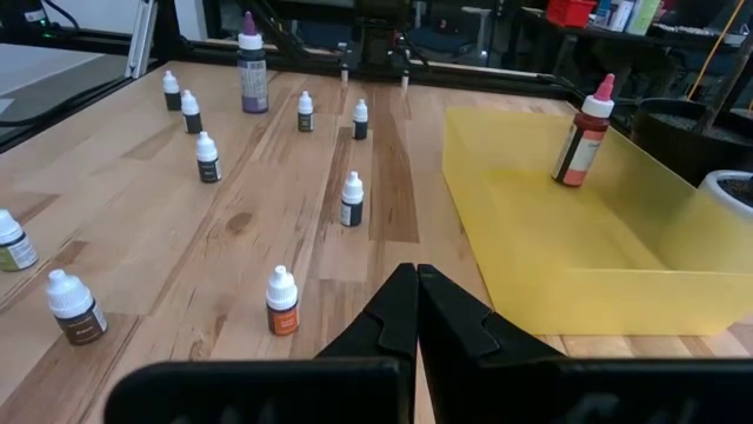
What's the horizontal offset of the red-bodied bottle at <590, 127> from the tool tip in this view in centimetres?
right 21.5 cm
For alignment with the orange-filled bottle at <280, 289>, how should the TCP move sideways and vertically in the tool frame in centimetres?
left 6.7 cm / down 6.5 cm
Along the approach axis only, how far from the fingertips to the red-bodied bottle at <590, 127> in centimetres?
30.9 cm
